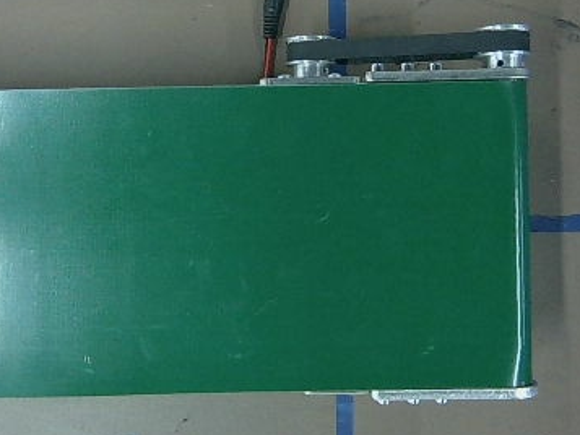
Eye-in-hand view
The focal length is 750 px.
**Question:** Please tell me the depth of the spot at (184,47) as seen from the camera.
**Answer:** about 42.9 cm

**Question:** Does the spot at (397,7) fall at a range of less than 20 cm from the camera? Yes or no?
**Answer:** no

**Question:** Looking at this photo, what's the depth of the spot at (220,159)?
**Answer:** about 36.8 cm

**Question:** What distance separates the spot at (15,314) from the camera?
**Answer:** about 37.5 cm

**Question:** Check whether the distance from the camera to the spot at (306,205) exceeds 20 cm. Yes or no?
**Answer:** yes

